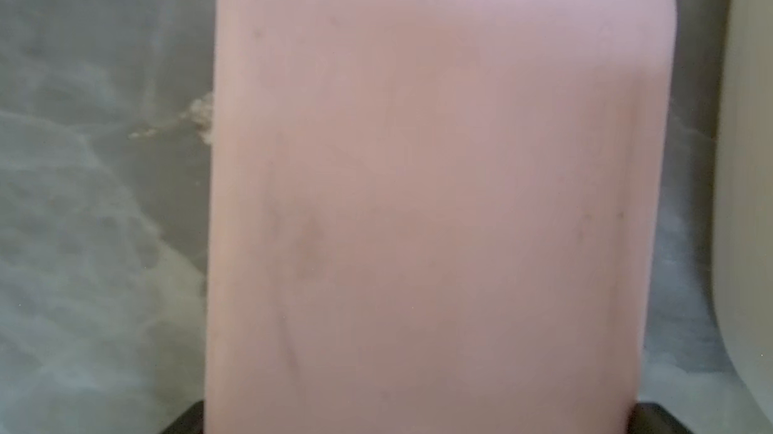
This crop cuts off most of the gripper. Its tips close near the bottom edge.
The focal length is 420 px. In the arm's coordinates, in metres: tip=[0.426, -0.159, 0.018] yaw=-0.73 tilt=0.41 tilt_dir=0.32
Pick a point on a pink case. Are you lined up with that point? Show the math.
Pink case: pixel (446, 17)
Where the gripper would land: (407, 388)
Offset right in the picture ≈ 0.003 m
Offset up in the picture ≈ 0.082 m
Picture right, in the arm's axes = (cos(yaw), sin(yaw)) = (cos(-0.73), sin(-0.73)) = (0.745, -0.667)
Picture up, in the arm's axes = (-sin(yaw), cos(yaw)) = (0.667, 0.745)
Move = offset right * picture right + offset up * picture up = 0.003 * (0.745, -0.667) + 0.082 * (0.667, 0.745) = (0.057, 0.059) m
New position = tip + move = (0.426, -0.159) + (0.057, 0.059) = (0.483, -0.100) m
Distance to move = sqrt(0.057^2 + 0.059^2) = 0.082 m
Lined up (within 0.02 m)? 0.082 >= 0.02, so no
